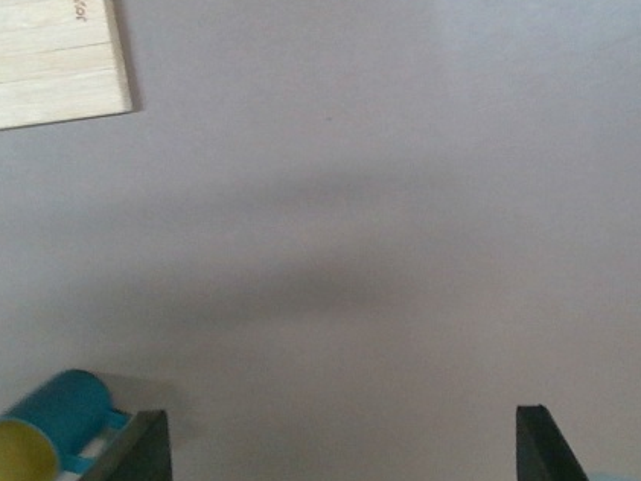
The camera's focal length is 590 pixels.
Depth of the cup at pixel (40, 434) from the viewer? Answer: 0.566 m
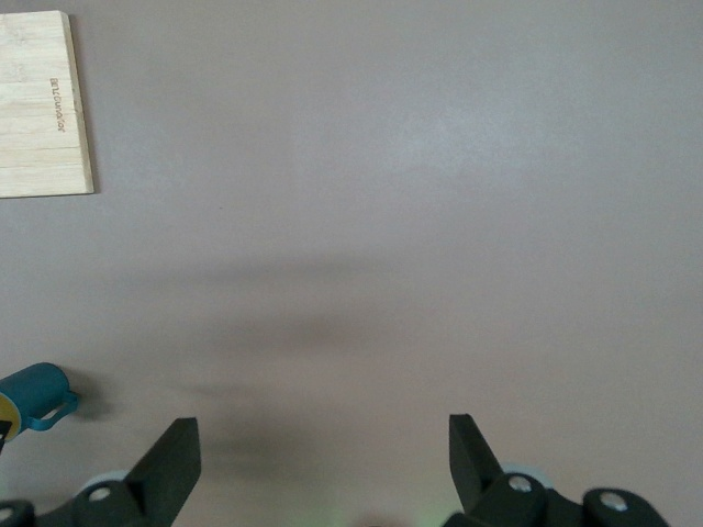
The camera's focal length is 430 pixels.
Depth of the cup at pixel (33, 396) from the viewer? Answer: 0.588 m
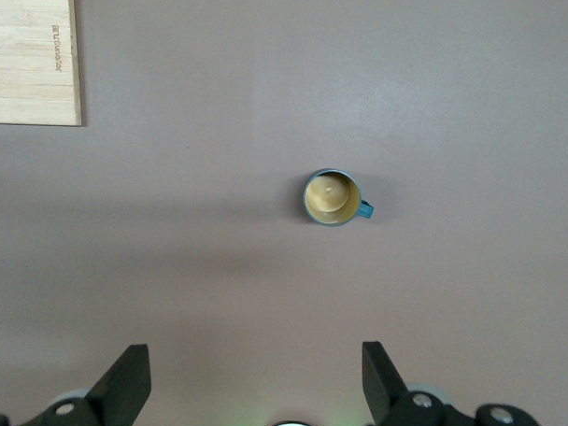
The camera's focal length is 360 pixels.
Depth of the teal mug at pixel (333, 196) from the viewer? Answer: 0.613 m
